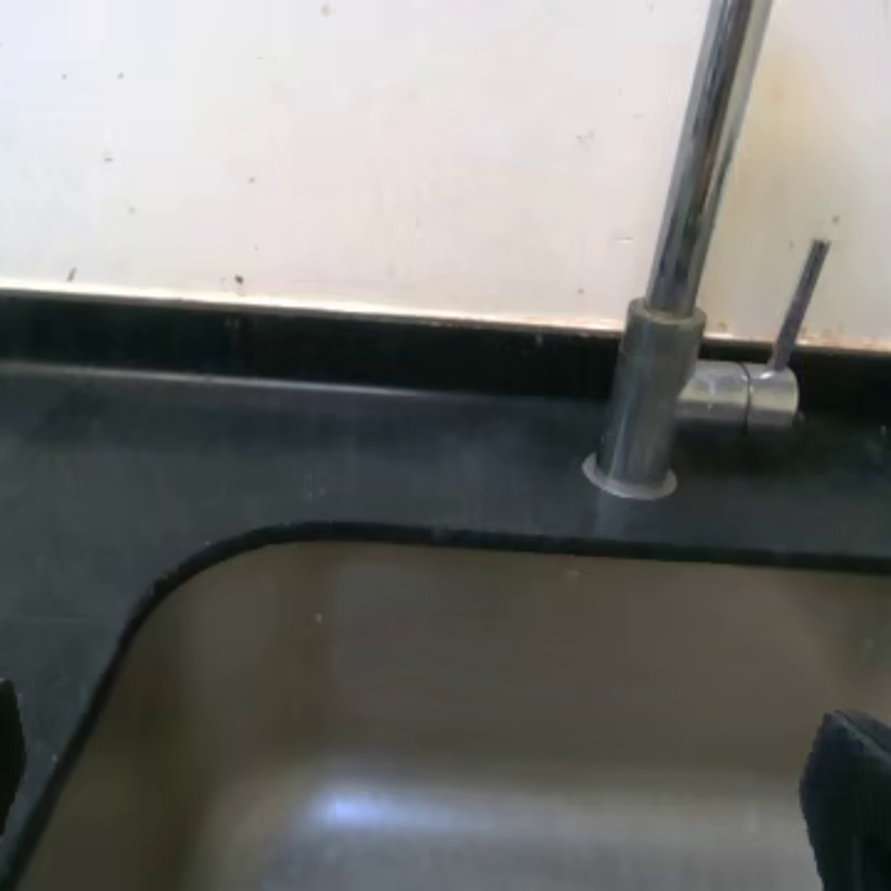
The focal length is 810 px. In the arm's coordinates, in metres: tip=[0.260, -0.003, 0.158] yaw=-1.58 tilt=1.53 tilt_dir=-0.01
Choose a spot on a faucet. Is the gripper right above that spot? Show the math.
Faucet: pixel (671, 387)
Spot straight below the gripper: below the image
Offset right in the image ≈ 0.123 m
Offset up in the image ≈ 0.288 m
Image right, in the arm's axes = (cos(yaw), sin(yaw)) = (cos(-1.58), sin(-1.58)) = (-0.009, -1.000)
Image up, in the arm's axes = (-sin(yaw), cos(yaw)) = (1.000, -0.009)
Move = offset right × image right + offset up × image up = 0.123 × (-0.009, -1.000) + 0.288 × (1.000, -0.009) = (0.287, -0.126) m
New position = tip + move = (0.260, -0.003) + (0.287, -0.126) = (0.547, -0.129) m
Length of the move = √(0.287² + (-0.126)²) = 0.313 m
Lined up (within 0.02 m)? 0.313 ≥ 0.02, so no
